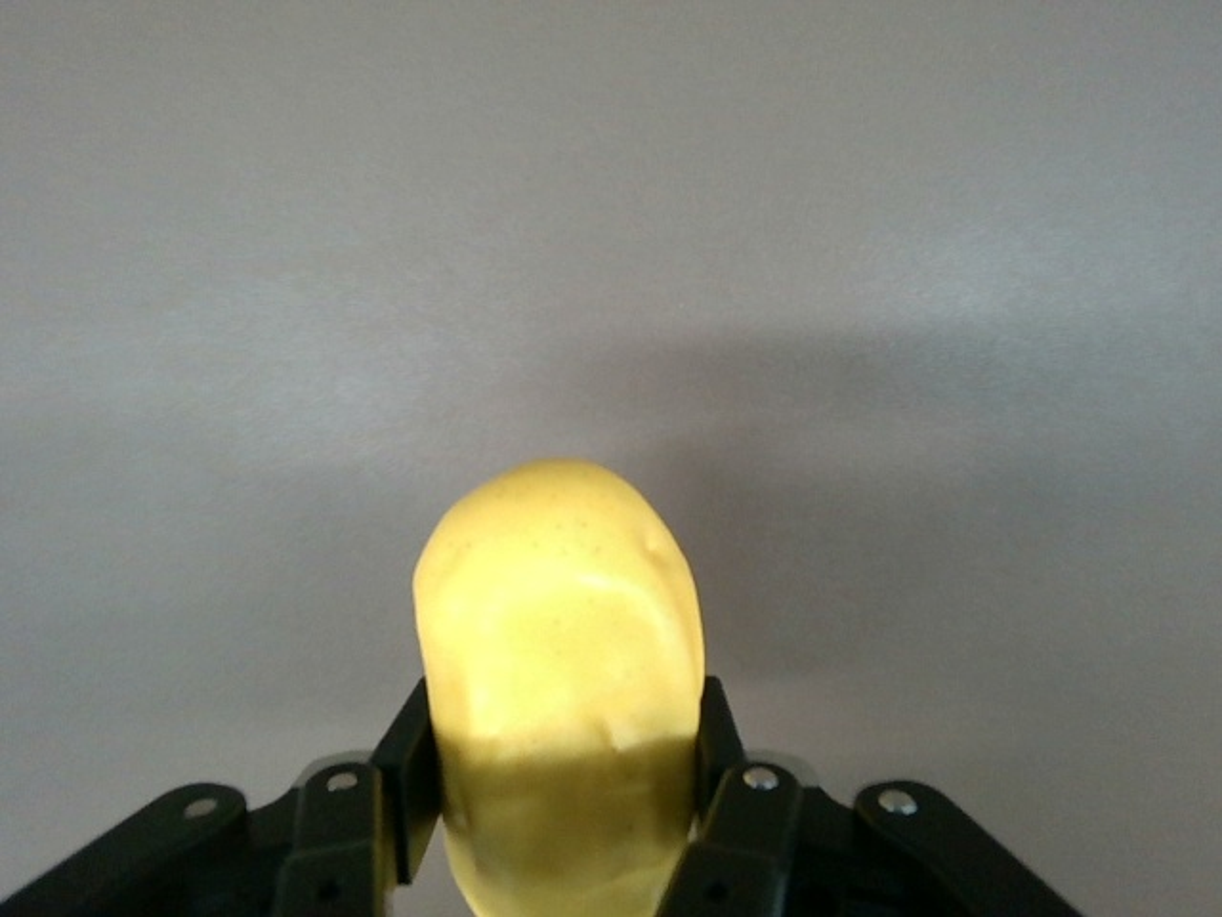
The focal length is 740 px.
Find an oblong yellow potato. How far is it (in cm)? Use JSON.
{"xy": [558, 610], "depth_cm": 12.0}
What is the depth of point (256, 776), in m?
0.262
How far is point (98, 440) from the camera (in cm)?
24.6
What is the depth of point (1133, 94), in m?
0.243
